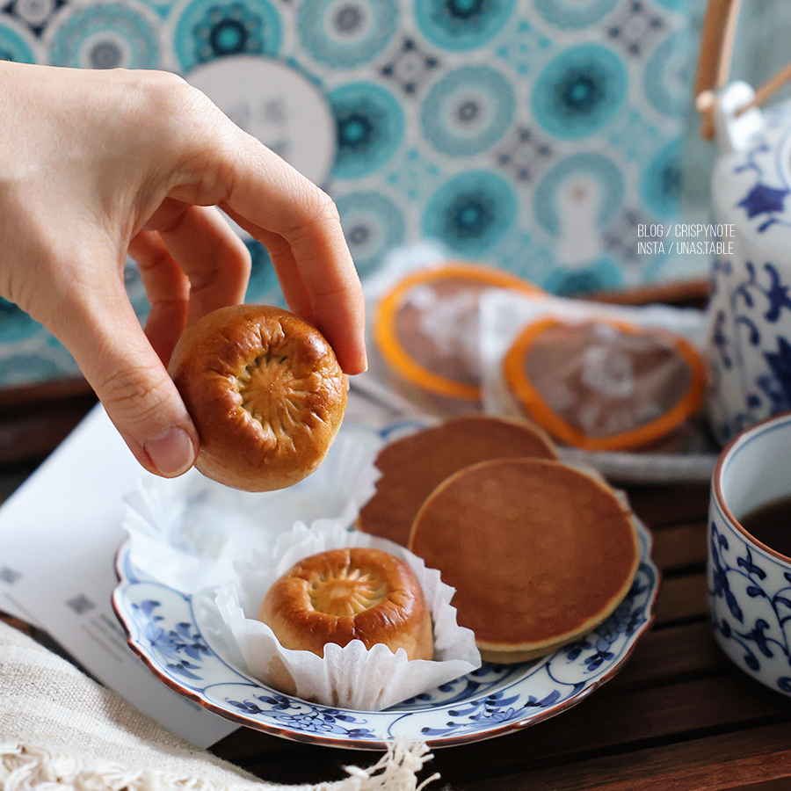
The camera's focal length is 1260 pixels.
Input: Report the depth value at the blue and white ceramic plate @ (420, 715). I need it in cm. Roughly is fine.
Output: The distance from the camera to the blue and white ceramic plate @ (420, 715) is 36 centimeters.
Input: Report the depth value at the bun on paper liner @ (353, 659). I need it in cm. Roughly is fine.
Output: The distance from the camera to the bun on paper liner @ (353, 659) is 36 centimeters.
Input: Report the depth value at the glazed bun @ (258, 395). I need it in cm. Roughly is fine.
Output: The distance from the camera to the glazed bun @ (258, 395) is 35 centimeters.
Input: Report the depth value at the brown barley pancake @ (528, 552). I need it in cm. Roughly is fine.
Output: The distance from the camera to the brown barley pancake @ (528, 552) is 40 centimeters.
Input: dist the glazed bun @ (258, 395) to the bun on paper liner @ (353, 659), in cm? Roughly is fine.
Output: The Euclidean distance from the glazed bun @ (258, 395) to the bun on paper liner @ (353, 659) measures 8 centimeters.
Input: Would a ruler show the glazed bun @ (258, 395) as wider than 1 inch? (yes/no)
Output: yes
